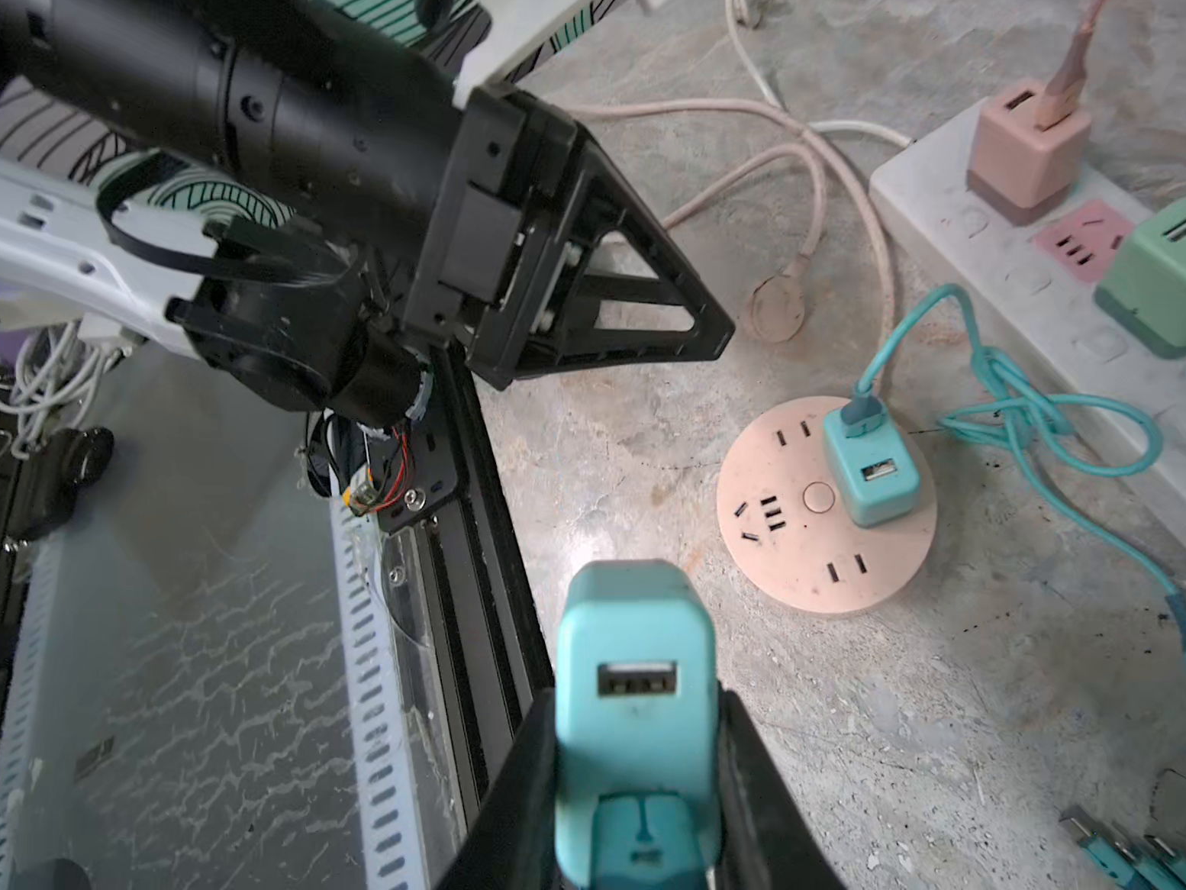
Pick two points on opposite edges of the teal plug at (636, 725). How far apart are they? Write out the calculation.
True size ≈ 2.5 cm
Endpoints: (555, 725), (717, 725)
Apparent size = 717 - 555 = 162 px
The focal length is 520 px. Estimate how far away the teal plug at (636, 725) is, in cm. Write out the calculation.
Depth = focal length · true size / apparent size = 520 · 2.5 / 162 = 8.0 cm
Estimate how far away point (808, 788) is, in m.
0.235
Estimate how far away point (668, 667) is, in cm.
8.2
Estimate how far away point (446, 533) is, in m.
0.355
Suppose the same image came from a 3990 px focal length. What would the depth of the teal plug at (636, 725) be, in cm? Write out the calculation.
Depth = focal length · true size / apparent size = 3990 · 2.5 / 162 = 61.6 cm
